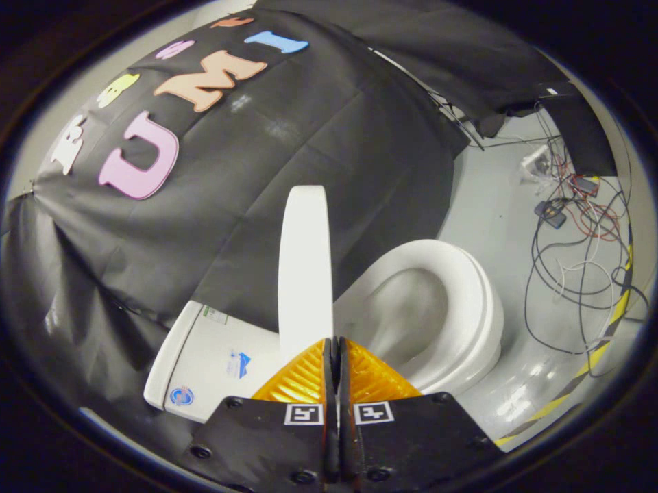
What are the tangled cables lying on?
The grey floor
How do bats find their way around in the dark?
Many bats use echolocation, making sounds and listening for the echoes.
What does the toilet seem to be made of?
Glossy white ceramic
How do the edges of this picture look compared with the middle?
The edges are dark and curved, as with a fisheye lens, while the middle is brighter.
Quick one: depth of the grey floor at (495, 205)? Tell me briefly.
The depth at the grey floor at (495, 205) is 67.1 cm.
